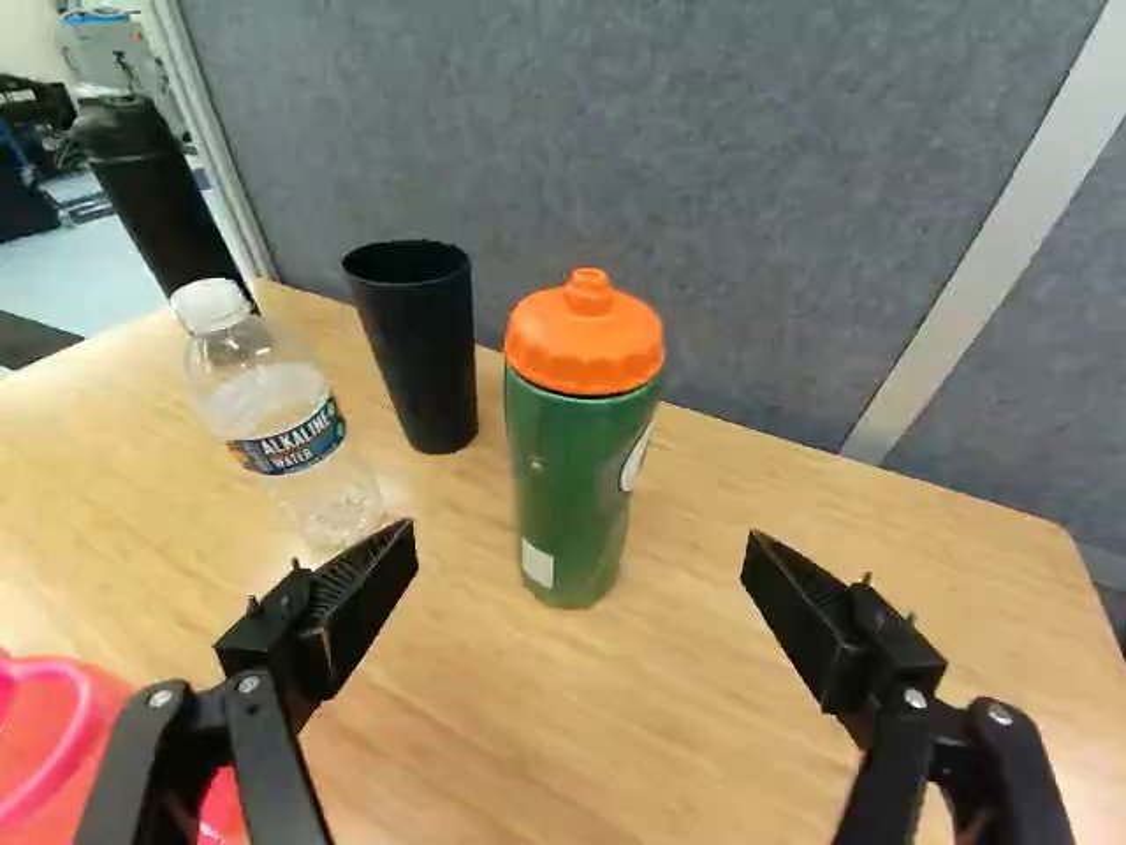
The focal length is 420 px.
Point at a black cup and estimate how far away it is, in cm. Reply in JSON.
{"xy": [414, 342], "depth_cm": 30.5}
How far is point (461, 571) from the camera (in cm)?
30.9
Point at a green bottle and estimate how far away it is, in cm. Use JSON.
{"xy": [588, 467], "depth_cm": 19.3}
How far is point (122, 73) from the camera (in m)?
3.882
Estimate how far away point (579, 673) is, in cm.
26.3
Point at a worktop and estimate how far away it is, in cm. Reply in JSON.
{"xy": [579, 757], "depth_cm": 23.2}
